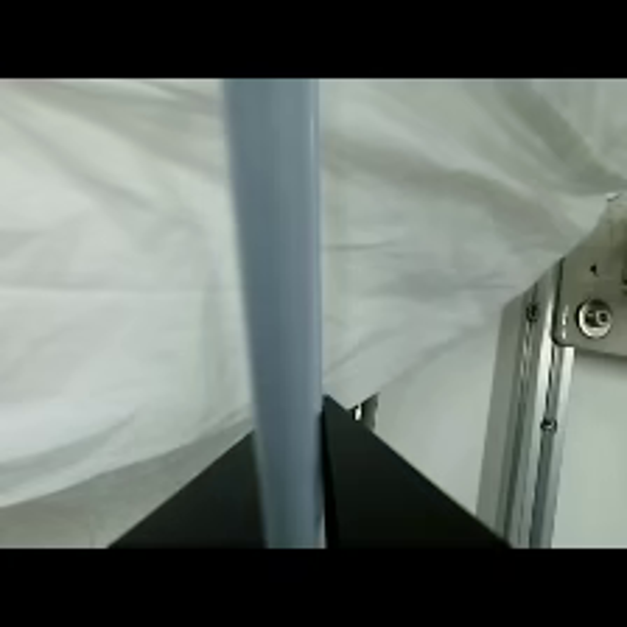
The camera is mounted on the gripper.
The range from the camera to the spot at pixel x=118, y=345 is 0.28 metres.
The z-distance from the camera to the spot at pixel x=510, y=342 is 0.34 metres.
Looking through the camera, the spot at pixel x=524, y=440 is about 0.33 metres away.
